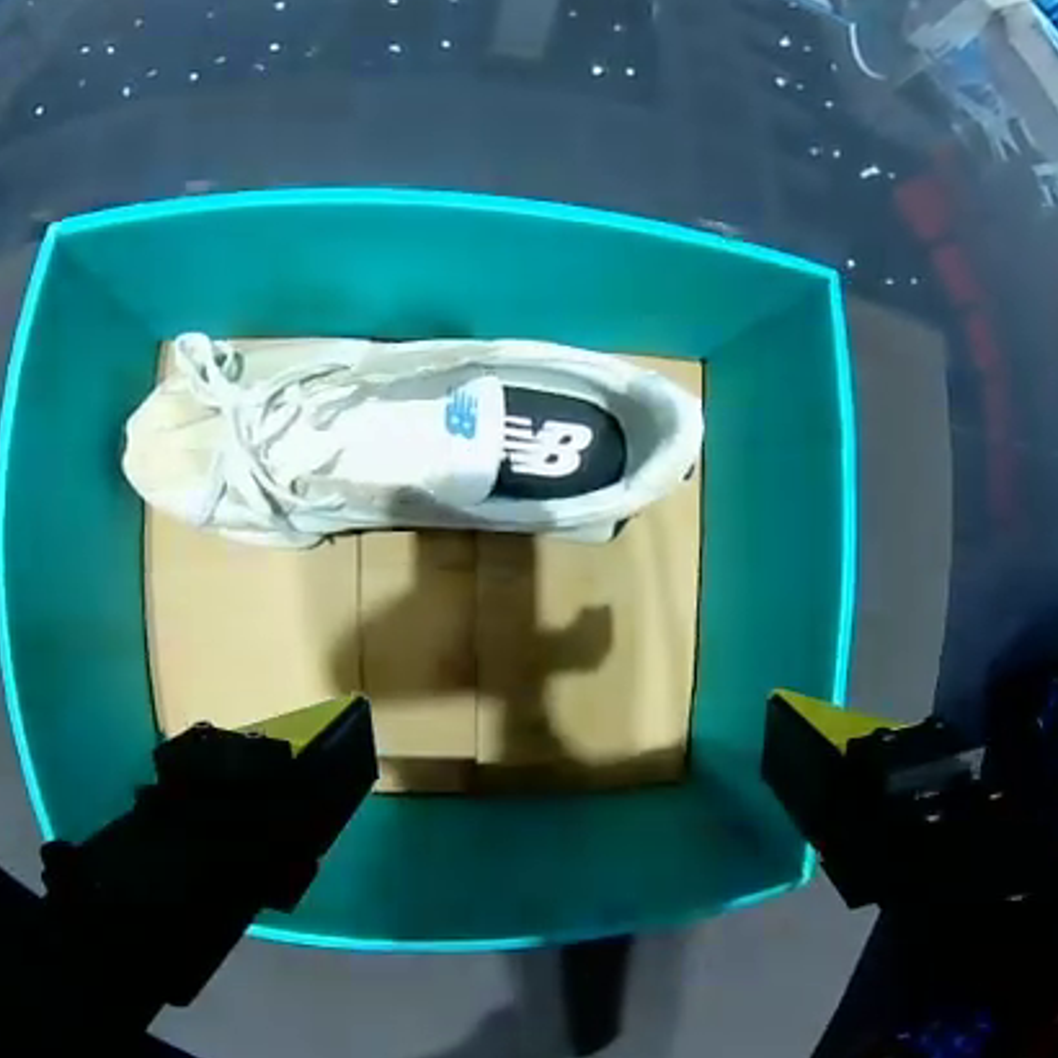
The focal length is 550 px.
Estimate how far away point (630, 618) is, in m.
0.329
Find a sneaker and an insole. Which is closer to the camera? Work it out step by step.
Sneaker: at (274, 442), depth ~ 20.3 cm
Insole: at (566, 442), depth ~ 28.0 cm
Comparison: 20.3 < 28.0
Answer: sneaker
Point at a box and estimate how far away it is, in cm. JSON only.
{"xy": [341, 261], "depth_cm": 20.9}
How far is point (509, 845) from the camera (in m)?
0.252
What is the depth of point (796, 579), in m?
0.248
